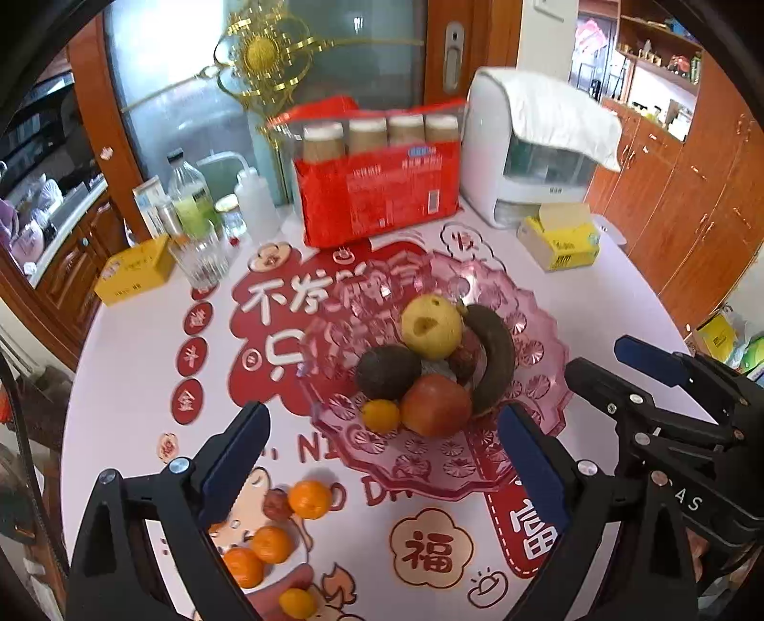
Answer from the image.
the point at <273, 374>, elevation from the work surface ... 0.0 cm
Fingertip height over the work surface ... 18.1 cm
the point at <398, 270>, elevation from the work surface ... 5.9 cm
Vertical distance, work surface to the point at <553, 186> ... 11.2 cm
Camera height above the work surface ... 30.7 cm
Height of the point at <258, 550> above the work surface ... 2.8 cm
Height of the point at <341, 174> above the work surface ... 12.9 cm
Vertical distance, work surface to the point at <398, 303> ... 3.0 cm
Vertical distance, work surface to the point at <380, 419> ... 5.1 cm
